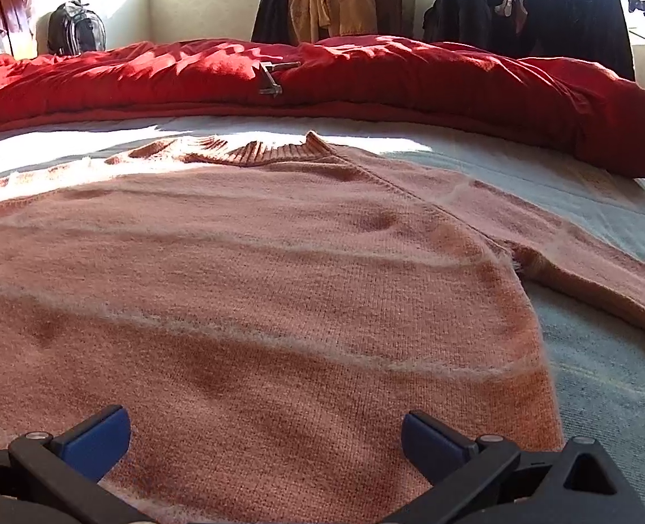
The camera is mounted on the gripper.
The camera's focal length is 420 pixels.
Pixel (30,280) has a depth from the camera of 0.226 metres.
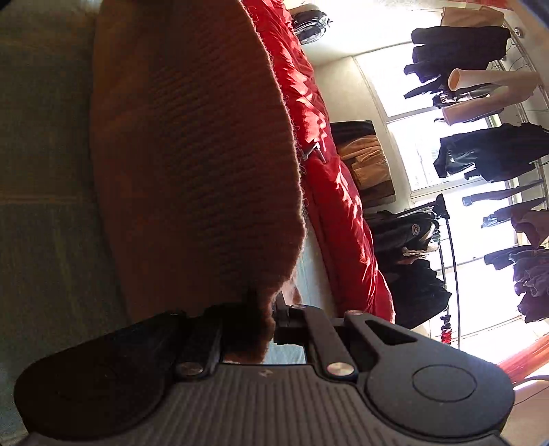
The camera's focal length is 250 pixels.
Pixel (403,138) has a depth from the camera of 2.084 metres.
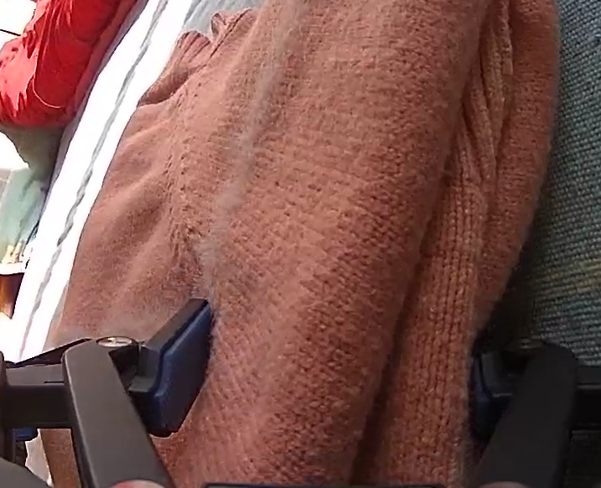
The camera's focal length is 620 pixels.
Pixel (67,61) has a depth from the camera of 1.138 metres.
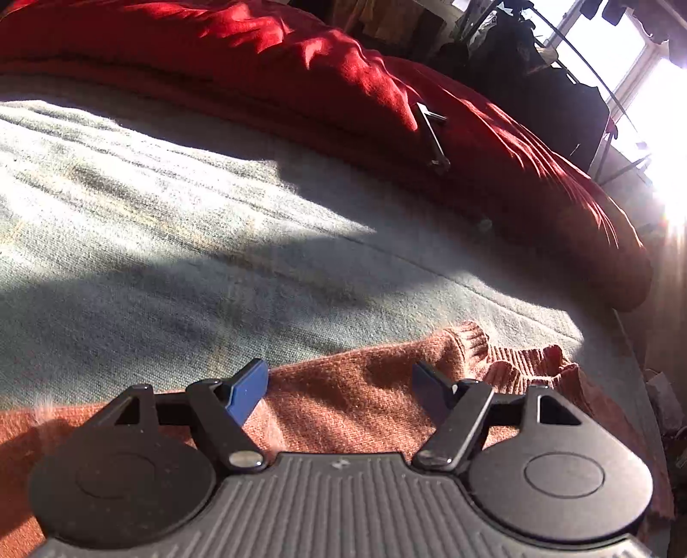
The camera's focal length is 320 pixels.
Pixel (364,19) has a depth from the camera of 0.960 metres.
